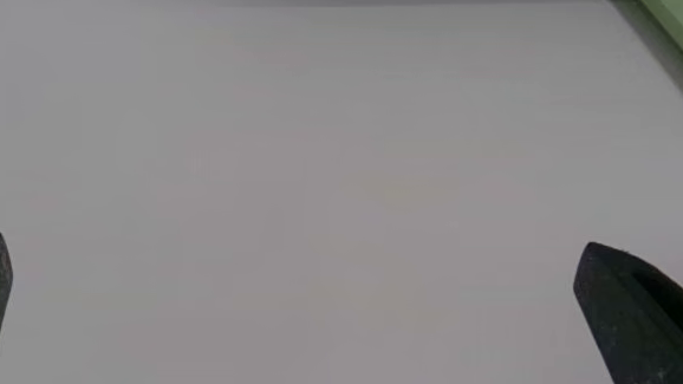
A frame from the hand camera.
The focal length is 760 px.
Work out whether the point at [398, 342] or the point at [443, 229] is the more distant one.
the point at [443, 229]

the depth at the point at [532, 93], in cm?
36.3 cm

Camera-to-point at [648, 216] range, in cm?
29.6 cm

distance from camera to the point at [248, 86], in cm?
35.8 cm

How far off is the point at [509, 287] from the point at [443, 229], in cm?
3.4 cm

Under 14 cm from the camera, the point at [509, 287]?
no

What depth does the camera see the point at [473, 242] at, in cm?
27.8 cm

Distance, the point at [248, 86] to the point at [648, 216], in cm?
17.6 cm

